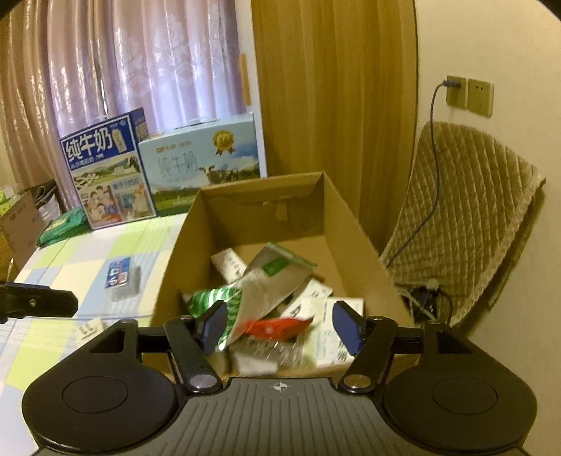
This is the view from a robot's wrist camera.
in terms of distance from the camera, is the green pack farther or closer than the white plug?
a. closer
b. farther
b

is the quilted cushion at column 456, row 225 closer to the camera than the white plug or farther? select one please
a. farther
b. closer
a

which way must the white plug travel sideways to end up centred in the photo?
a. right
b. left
a

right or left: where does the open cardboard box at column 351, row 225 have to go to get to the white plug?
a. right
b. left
b

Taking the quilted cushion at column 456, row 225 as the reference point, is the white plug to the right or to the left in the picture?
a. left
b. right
a

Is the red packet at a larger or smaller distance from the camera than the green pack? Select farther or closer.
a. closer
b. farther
a

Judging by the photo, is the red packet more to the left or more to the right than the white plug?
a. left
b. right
b

